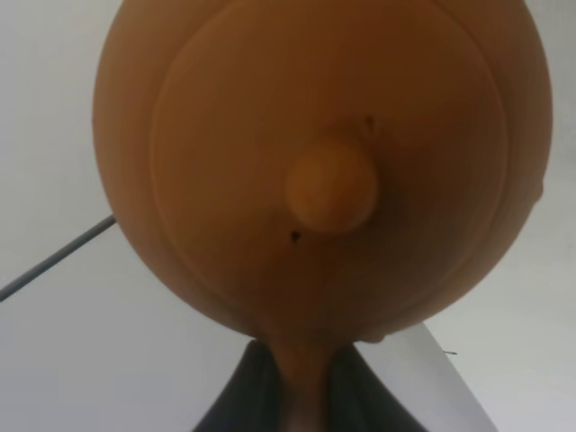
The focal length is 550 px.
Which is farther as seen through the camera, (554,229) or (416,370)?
(416,370)

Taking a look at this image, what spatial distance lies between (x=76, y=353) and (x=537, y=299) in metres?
0.227

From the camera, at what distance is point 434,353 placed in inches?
12.49

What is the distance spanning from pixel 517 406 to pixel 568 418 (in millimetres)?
30

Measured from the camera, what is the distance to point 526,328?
271mm

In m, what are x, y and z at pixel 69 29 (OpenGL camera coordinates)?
(-0.093, 0.079, -0.236)

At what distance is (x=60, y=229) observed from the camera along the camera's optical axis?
27.5cm

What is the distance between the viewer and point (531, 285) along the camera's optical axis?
249 mm

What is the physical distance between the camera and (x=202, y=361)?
0.311 m

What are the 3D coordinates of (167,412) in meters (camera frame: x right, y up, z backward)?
(-0.067, -0.112, -0.311)

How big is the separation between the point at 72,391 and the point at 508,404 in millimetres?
239

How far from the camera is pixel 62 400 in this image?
0.929 feet

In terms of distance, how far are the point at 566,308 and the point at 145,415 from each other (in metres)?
0.222

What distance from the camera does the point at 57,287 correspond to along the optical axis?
279 mm

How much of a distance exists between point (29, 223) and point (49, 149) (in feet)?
0.123

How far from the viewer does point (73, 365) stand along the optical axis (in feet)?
0.931

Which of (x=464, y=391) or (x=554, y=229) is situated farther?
(x=464, y=391)

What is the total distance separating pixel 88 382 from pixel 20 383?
0.032 meters

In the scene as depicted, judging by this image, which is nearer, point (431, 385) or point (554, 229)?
point (554, 229)

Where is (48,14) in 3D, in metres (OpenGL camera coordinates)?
(-0.100, 0.084, -0.232)

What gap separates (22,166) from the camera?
25.8cm
